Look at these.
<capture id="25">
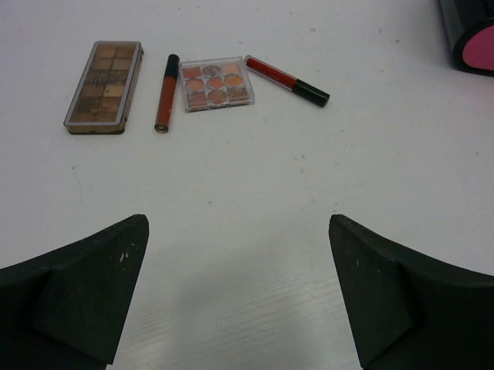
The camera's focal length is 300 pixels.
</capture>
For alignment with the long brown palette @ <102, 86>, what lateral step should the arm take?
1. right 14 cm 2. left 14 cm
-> 2.
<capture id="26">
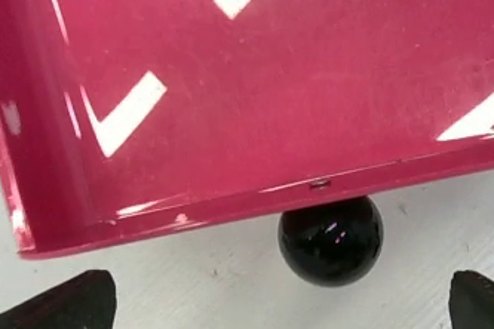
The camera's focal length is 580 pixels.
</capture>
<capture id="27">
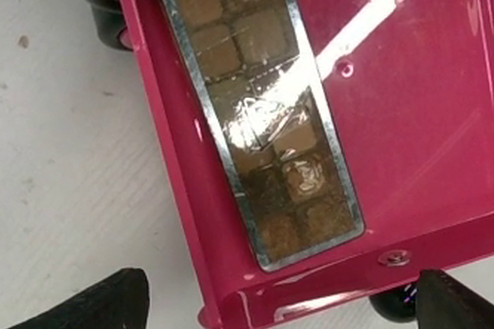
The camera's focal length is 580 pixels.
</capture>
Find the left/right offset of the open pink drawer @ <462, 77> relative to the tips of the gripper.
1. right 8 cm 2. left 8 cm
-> 1.
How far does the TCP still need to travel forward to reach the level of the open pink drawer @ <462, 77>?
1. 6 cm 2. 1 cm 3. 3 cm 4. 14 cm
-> 4.
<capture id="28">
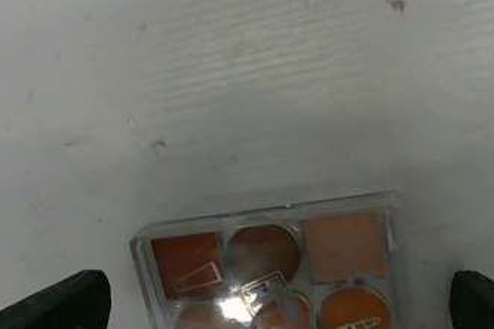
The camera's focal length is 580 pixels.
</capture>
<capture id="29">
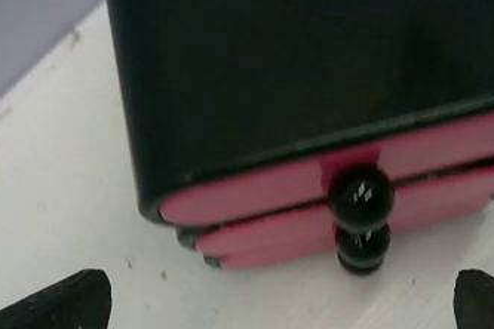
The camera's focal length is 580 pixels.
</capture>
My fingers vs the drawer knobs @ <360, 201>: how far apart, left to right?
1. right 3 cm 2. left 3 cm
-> 1.
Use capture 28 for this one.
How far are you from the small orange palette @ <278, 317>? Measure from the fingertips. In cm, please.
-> 1 cm.
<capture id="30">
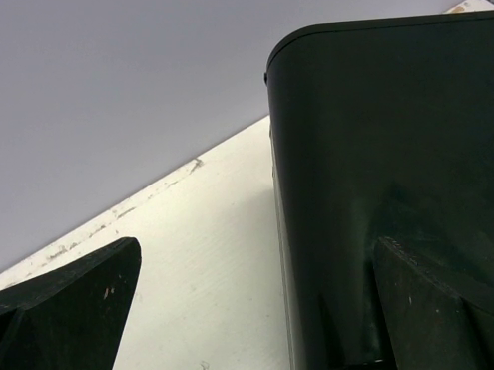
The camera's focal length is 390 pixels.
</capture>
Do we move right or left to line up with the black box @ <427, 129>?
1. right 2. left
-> 1.
